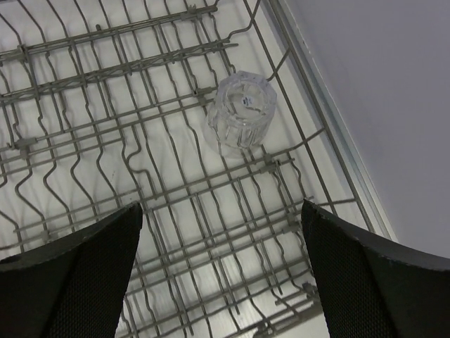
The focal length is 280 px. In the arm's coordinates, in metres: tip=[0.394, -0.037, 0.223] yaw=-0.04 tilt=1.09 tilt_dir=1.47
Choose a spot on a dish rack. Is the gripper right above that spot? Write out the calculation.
Dish rack: at (110, 82)
Where the gripper would land: (202, 222)
Gap right in the picture ≈ -0.127 m
Gap up in the picture ≈ 0.185 m
Picture right, in the arm's axes = (cos(yaw), sin(yaw)) = (cos(-0.04), sin(-0.04)) = (0.999, -0.040)
Picture up, in the arm's axes = (-sin(yaw), cos(yaw)) = (0.040, 0.999)
Move = gap right × picture right + gap up × picture up = -0.127 × (0.999, -0.040) + 0.185 × (0.040, 0.999) = (-0.119, 0.190) m
Target = tip + move = (0.394, -0.037) + (-0.119, 0.190) = (0.275, 0.153) m
Distance to move = √((-0.119)² + 0.190²) = 0.224 m
Lined up (within 0.02 m)? 0.224 ≥ 0.02, so no
